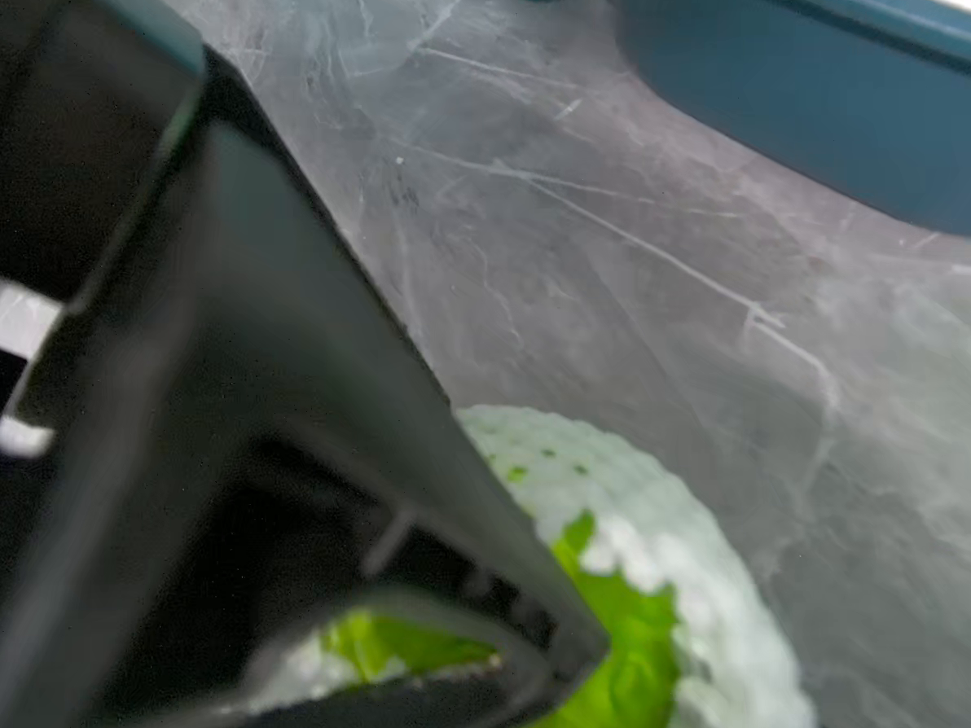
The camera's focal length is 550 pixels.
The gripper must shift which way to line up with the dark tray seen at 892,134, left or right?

right

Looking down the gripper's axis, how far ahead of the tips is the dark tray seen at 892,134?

0.073 metres

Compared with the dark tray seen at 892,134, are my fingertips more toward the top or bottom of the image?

bottom

